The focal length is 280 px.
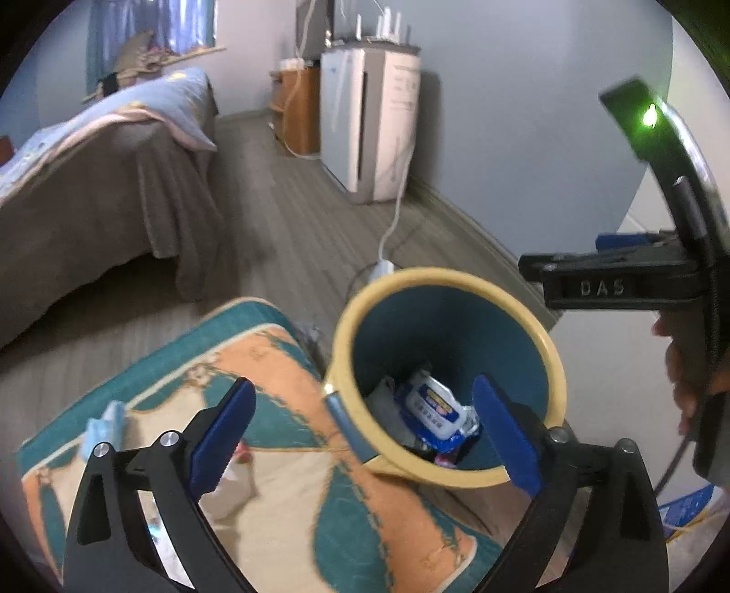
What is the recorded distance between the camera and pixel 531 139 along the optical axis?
523 mm

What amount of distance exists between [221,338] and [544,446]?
314 millimetres

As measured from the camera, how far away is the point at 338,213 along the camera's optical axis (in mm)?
946

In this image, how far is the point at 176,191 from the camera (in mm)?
485

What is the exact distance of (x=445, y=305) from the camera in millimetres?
372

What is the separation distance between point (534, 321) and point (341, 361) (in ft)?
0.809

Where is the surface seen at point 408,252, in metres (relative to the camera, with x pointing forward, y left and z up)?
(0.812, -0.125, 0.142)

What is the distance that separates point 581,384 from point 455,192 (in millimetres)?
706

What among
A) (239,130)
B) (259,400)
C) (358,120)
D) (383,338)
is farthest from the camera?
(239,130)

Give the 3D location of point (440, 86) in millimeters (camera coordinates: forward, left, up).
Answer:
(712, -249, 717)

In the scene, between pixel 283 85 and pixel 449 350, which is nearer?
pixel 449 350

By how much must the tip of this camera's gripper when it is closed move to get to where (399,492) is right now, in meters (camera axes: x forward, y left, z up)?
(0.069, -0.029, -0.130)

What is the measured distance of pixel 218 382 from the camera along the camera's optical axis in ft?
0.842

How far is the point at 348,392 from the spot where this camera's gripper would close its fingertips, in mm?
105

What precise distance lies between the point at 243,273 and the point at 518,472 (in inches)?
30.12

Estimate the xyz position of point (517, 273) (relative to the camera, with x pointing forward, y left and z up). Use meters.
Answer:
(0.708, -0.429, 0.079)

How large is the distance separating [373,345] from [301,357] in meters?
0.101

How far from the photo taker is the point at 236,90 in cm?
204.4

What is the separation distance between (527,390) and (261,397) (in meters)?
0.309

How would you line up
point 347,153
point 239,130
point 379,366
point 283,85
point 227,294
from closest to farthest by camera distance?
point 379,366 < point 227,294 < point 347,153 < point 283,85 < point 239,130

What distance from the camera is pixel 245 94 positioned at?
2.116 metres

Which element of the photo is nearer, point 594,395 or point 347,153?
point 594,395

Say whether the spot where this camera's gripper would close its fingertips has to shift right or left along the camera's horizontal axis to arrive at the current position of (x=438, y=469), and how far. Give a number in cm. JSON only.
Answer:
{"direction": "right", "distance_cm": 5.7}

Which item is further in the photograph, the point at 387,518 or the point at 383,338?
the point at 383,338

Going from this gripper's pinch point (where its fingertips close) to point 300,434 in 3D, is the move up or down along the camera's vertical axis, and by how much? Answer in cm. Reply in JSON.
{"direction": "down", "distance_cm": 8.6}

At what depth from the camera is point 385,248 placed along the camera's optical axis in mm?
821

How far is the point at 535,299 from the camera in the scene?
666 millimetres
